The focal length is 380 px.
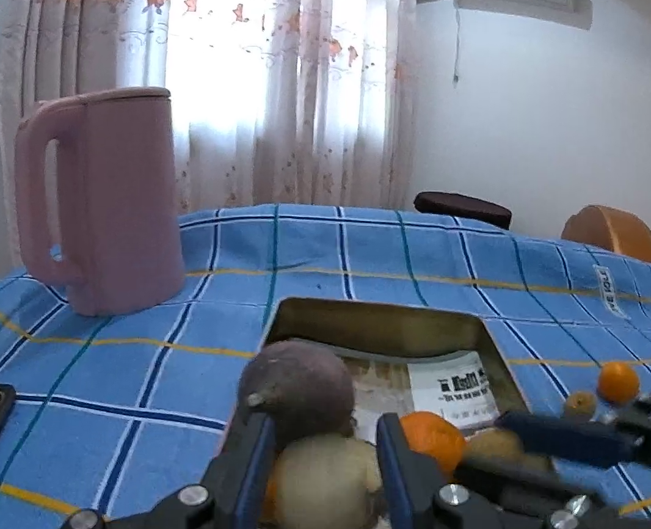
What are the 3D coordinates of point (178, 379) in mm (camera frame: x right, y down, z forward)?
(-101, 76, 233)

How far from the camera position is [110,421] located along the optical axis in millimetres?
187

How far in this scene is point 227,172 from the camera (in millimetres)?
1247

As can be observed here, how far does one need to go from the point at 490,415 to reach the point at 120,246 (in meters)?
0.332

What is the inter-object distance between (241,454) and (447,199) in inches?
89.74

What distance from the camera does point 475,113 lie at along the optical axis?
91.57 inches

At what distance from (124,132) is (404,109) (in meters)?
2.336

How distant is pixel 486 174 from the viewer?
7.883 ft

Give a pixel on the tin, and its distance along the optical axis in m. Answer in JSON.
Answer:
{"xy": [378, 328], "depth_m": 0.270}

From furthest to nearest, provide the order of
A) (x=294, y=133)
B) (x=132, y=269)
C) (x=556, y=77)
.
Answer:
(x=556, y=77)
(x=294, y=133)
(x=132, y=269)

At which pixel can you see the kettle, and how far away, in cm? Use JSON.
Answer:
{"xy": [104, 200], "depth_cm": 29.0}

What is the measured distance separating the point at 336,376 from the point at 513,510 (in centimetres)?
8.4

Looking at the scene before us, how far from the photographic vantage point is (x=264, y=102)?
4.419ft

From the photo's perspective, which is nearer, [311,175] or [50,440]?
[50,440]

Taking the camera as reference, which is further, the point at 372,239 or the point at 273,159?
the point at 273,159

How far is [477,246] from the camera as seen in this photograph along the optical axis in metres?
0.451

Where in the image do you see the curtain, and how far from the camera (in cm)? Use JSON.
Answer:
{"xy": [275, 54], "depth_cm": 128.7}

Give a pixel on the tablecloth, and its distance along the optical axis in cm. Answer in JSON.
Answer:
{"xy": [122, 353], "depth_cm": 25.5}

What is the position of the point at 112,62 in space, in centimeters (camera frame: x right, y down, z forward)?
(-53.5, -55.2, 75.0)

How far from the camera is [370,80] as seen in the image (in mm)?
1996

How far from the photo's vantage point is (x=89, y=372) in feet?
0.747
